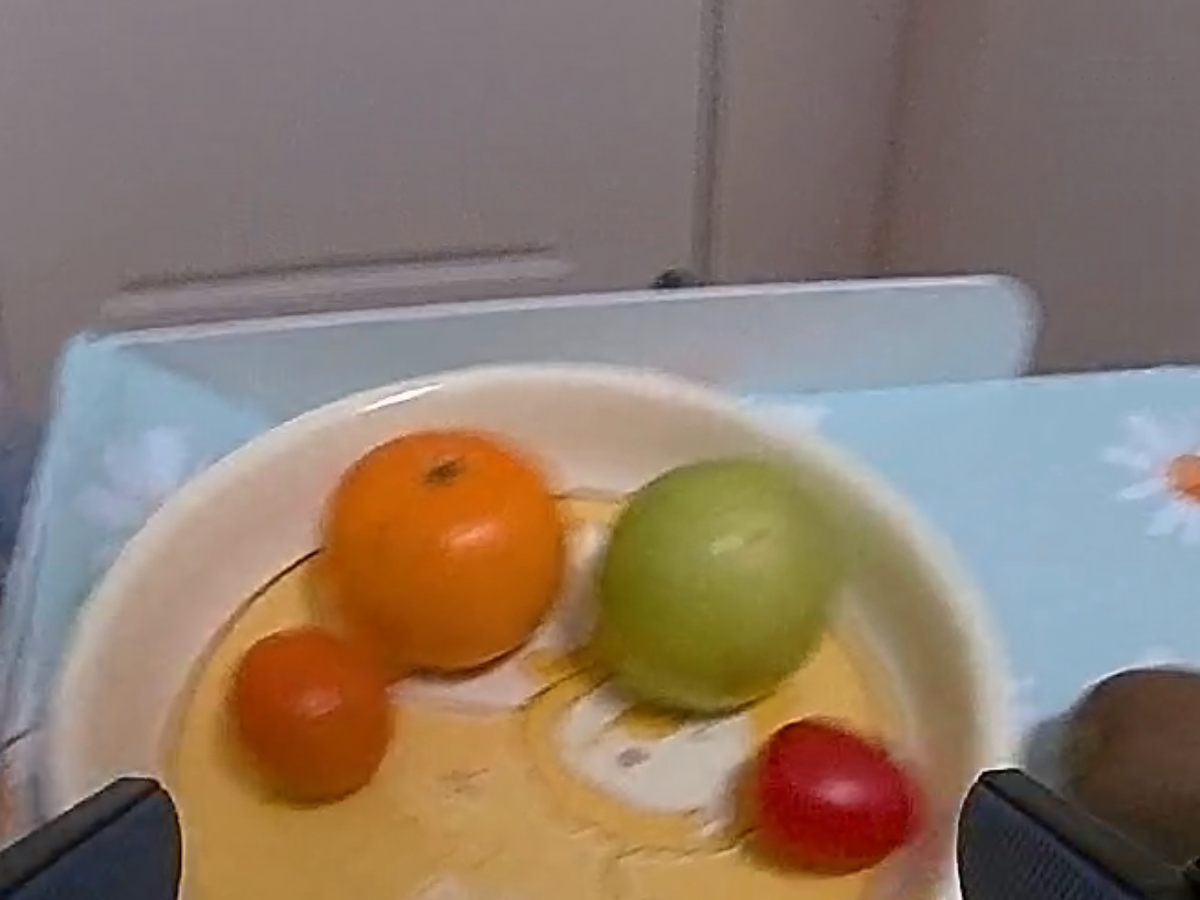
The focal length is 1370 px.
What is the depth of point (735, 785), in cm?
29.2
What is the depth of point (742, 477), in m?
0.287
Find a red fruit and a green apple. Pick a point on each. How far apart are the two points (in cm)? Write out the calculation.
Red fruit: at (836, 805), depth ≈ 26.2 cm
Green apple: at (724, 558), depth ≈ 27.6 cm
Gap in the image plane ≈ 5.3 cm
Depth gap = 27.6 − 26.2 = 1.4 cm
Total distance = √(gap in the image plane² + depth gap²) = √(5.3² + 1.4²) = 5.5 cm
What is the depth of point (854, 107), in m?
1.297
